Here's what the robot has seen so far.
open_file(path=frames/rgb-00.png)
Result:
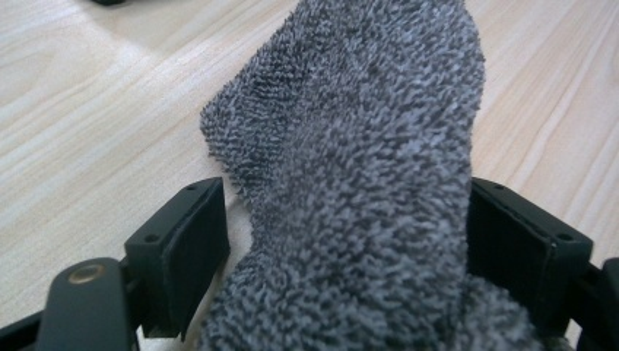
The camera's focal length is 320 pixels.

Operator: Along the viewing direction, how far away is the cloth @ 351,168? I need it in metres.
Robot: 0.056 m.
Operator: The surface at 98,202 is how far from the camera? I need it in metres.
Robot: 0.107 m.
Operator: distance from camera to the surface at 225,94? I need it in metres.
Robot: 0.098 m.
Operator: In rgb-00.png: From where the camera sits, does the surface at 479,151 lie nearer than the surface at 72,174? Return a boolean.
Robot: False
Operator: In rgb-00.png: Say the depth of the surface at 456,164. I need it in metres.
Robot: 0.053 m.
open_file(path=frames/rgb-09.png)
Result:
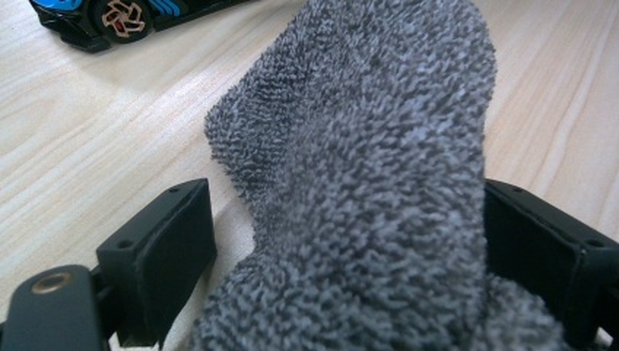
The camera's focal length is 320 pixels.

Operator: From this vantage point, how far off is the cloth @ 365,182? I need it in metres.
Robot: 0.049 m.
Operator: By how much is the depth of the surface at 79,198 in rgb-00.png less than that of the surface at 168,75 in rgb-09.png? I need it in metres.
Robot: 0.033 m.
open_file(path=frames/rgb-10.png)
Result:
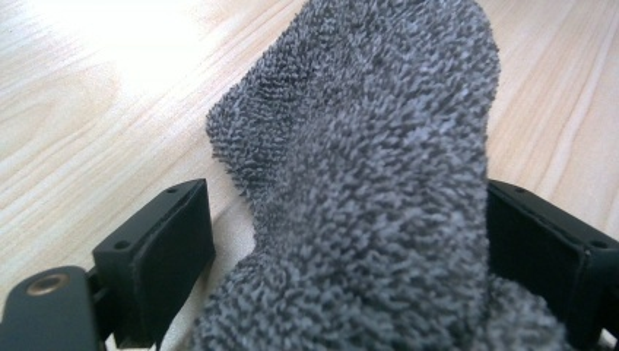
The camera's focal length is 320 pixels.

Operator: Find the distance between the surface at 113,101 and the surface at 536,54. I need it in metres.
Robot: 0.192 m.
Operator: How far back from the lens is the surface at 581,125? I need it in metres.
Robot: 0.129 m.
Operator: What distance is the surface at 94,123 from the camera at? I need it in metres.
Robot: 0.127 m.
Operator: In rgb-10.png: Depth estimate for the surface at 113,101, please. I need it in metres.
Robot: 0.132 m.
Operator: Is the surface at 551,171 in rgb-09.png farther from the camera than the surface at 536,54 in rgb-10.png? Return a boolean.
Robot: False
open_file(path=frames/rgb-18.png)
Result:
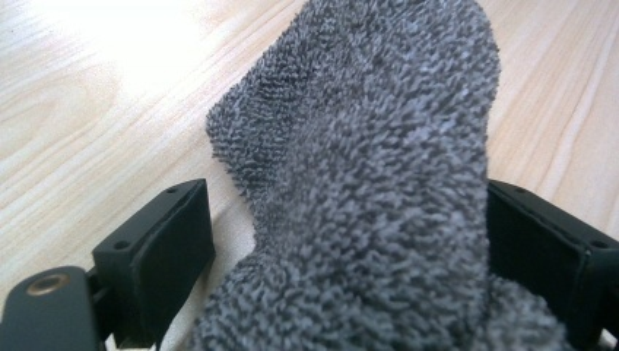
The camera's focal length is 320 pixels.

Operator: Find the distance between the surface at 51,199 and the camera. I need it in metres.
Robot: 0.111 m.
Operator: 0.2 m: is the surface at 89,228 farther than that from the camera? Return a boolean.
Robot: False
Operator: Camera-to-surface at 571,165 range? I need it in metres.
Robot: 0.120 m.
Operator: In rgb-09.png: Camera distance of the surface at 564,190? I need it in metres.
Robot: 0.116 m.
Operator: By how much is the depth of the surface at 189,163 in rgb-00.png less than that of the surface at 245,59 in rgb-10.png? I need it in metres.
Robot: 0.029 m.
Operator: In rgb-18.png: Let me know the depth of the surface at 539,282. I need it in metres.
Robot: 0.068 m.
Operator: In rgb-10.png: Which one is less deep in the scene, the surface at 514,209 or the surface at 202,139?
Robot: The surface at 514,209.
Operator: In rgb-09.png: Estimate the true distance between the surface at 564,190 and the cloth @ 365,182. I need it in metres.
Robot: 0.108 m.
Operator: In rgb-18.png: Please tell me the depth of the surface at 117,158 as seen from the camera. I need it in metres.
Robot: 0.119 m.
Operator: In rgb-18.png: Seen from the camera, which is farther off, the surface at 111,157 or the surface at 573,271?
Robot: The surface at 111,157.
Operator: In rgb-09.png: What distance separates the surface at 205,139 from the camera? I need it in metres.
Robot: 0.124 m.
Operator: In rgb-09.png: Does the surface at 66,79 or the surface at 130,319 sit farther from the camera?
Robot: The surface at 66,79.
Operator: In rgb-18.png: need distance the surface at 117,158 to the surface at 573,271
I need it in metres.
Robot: 0.139 m.
